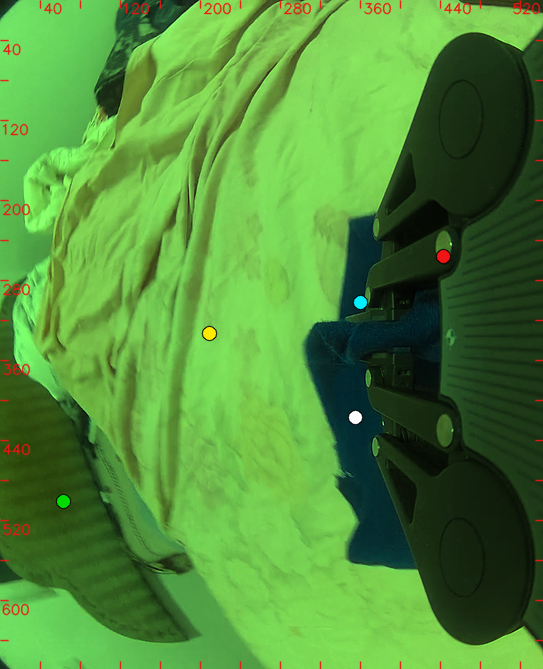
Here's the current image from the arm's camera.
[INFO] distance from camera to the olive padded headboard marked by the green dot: 35.6 inches.
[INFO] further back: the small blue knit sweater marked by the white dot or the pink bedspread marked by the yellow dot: The pink bedspread.
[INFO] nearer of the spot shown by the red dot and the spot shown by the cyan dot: The spot shown by the red dot.
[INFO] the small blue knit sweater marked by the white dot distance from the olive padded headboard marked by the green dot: 51.5 inches.
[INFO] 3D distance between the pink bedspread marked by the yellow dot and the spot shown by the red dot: 10.6 inches.
